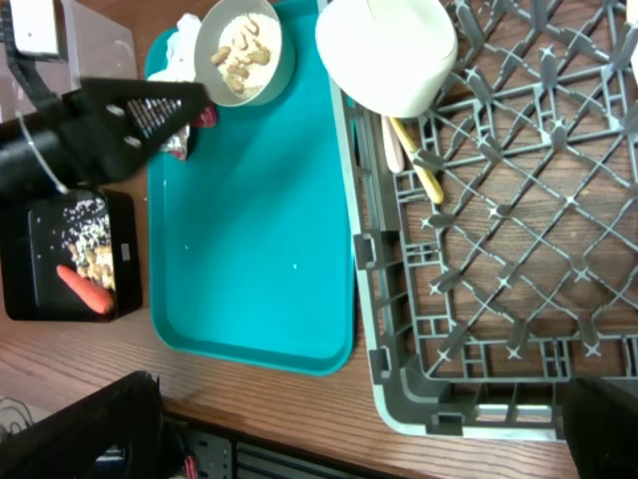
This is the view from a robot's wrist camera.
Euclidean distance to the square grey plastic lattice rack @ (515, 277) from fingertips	33 cm
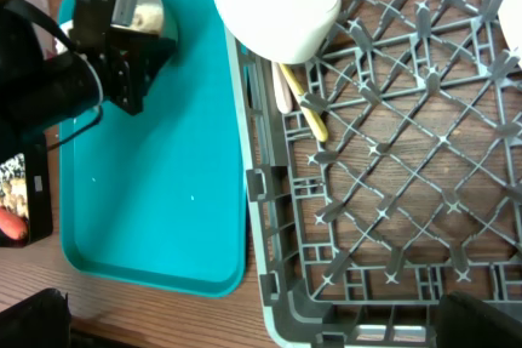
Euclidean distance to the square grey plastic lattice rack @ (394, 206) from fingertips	33 cm
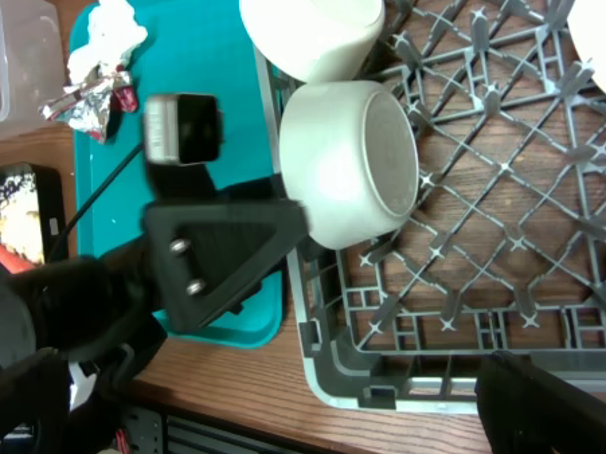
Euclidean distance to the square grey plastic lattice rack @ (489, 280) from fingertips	33 cm
